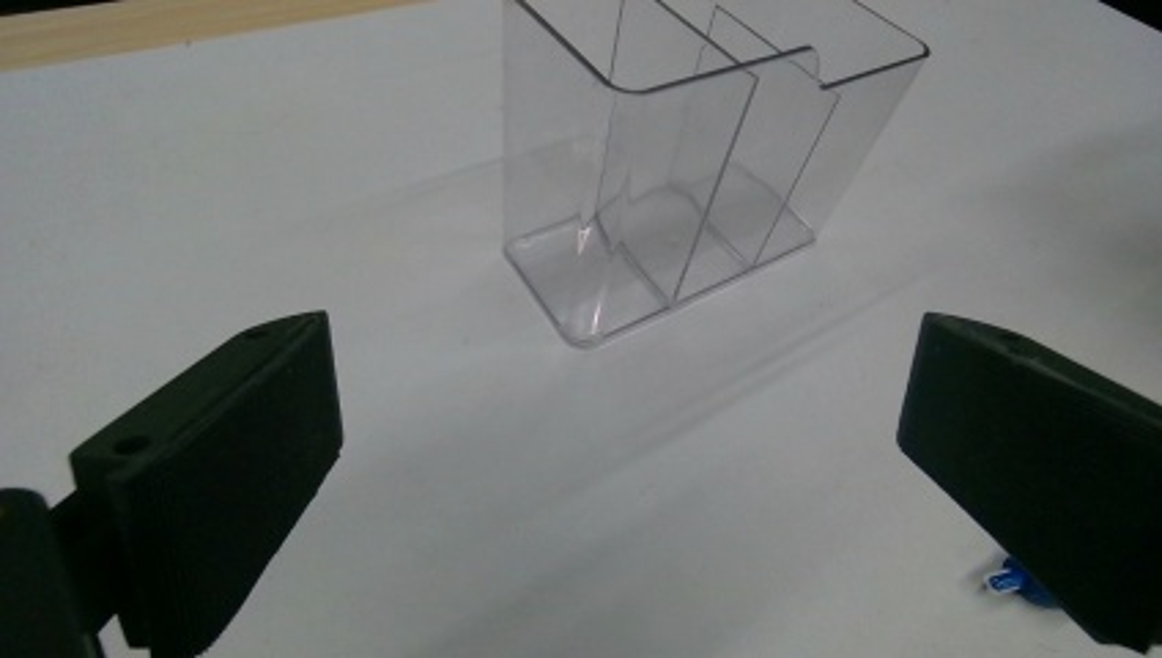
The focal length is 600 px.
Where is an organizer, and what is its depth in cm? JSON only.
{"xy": [700, 111], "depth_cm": 14.6}
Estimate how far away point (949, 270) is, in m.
0.256
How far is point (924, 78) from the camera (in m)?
0.355
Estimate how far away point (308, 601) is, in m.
0.155
